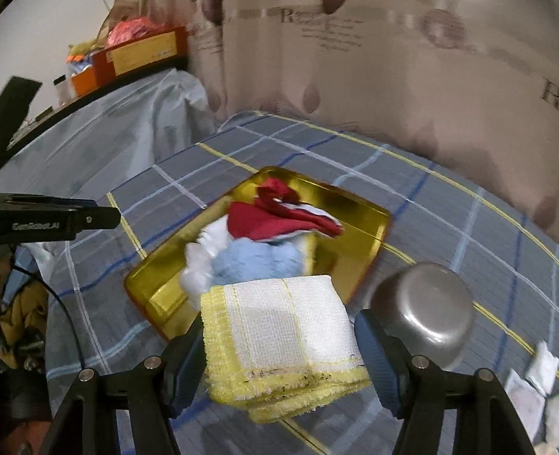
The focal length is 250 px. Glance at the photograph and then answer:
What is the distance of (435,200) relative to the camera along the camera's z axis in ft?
1.11

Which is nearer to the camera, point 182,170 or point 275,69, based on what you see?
point 182,170

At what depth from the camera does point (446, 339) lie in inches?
6.08

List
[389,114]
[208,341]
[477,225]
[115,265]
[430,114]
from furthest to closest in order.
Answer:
[389,114], [430,114], [477,225], [115,265], [208,341]

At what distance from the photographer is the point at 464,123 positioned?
30.9cm

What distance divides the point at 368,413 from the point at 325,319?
0.414 feet

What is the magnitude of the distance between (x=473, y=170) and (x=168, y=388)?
0.51 meters

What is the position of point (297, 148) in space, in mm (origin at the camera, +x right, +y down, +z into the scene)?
(34, -152, 455)

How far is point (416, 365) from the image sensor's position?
0.07 m

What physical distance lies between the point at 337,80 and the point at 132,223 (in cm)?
47.8

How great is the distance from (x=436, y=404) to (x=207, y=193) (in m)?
0.37

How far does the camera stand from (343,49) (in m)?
0.38

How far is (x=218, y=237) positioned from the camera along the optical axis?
256mm

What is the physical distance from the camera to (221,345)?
0.299 feet

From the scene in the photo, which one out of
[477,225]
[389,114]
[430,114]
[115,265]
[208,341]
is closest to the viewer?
[208,341]

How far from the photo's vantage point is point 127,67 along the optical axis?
574 mm

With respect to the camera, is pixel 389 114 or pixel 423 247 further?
pixel 389 114

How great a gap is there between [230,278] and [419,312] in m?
0.16

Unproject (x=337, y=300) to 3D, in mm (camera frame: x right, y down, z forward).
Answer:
(29, 37, 118)

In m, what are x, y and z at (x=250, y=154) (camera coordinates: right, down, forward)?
(-0.054, -0.138, 0.450)

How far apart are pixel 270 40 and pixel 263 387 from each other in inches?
25.92

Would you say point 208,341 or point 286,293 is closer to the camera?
point 208,341

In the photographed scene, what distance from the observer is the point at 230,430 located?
0.14 metres
